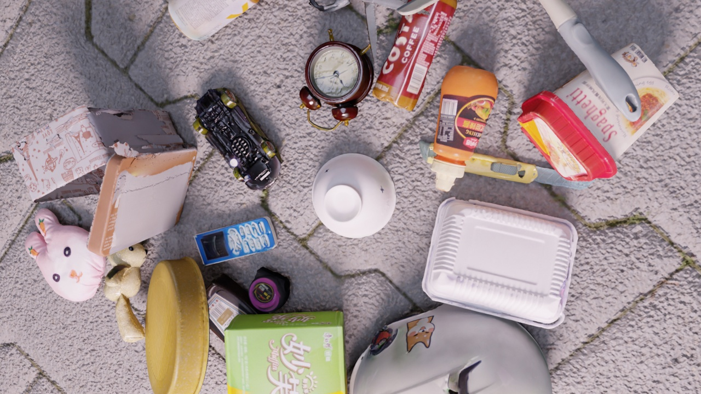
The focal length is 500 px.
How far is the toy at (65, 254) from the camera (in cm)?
79.6
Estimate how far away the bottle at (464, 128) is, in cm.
60.8
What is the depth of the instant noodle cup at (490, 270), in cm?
60.5
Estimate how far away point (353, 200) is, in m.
0.628
